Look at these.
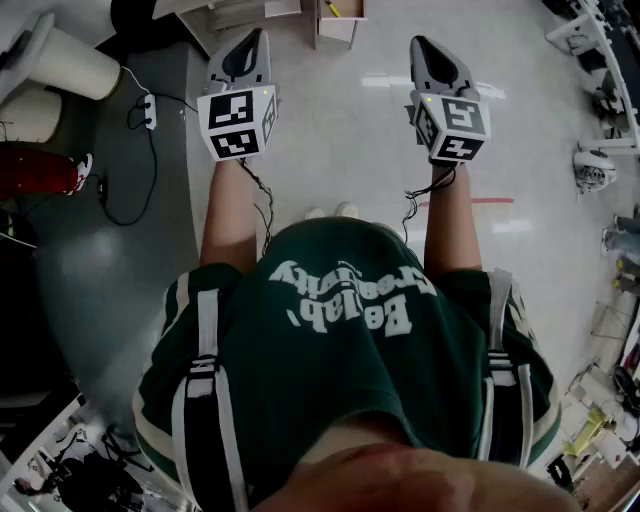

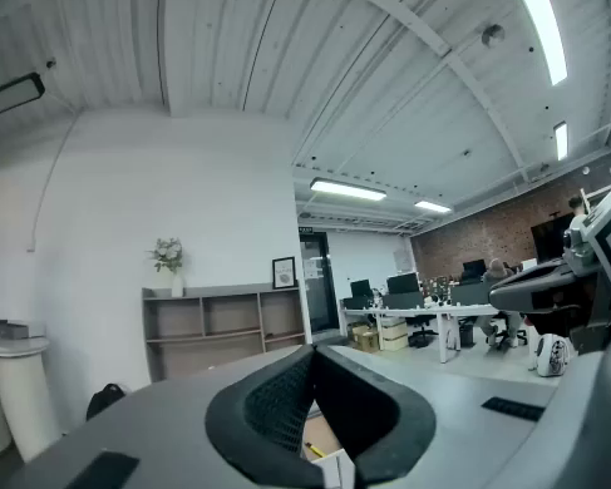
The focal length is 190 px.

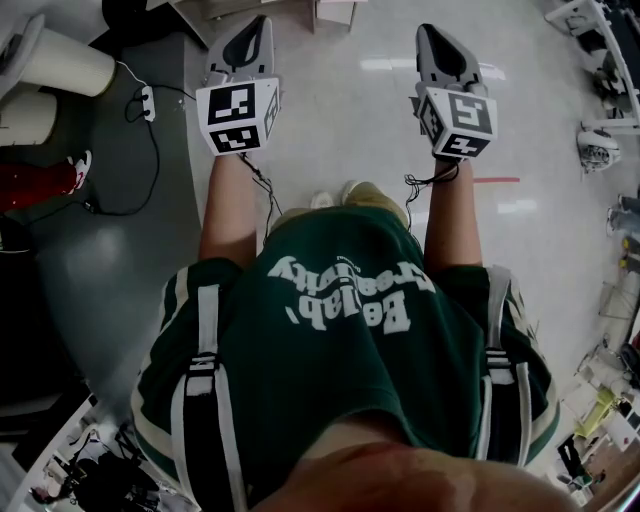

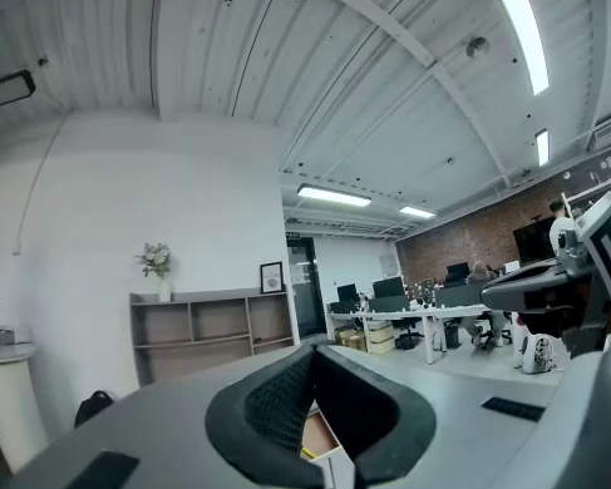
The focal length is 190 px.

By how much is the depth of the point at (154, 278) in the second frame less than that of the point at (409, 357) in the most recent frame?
1.60 m
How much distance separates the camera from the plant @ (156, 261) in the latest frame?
approximately 0.86 m
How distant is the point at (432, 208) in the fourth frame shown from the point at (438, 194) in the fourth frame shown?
approximately 0.89 m
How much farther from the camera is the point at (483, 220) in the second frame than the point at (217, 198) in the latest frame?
2.54 m
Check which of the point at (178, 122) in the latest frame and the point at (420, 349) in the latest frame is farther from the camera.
the point at (420, 349) in the latest frame
